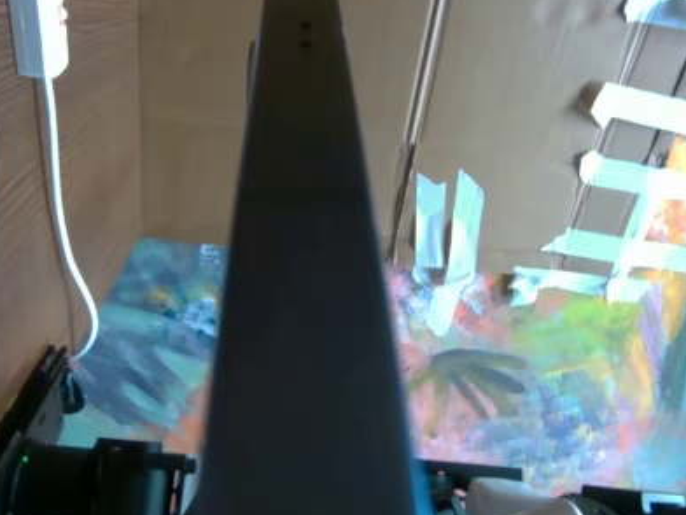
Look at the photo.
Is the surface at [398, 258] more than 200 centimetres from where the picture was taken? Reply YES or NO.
NO

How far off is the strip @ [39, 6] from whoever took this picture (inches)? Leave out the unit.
17.0

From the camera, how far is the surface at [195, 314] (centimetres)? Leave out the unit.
107.2

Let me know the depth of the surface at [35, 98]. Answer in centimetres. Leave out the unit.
49.3

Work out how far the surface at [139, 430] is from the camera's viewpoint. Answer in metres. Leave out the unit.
1.174

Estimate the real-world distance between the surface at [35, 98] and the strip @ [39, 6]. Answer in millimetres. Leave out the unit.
91

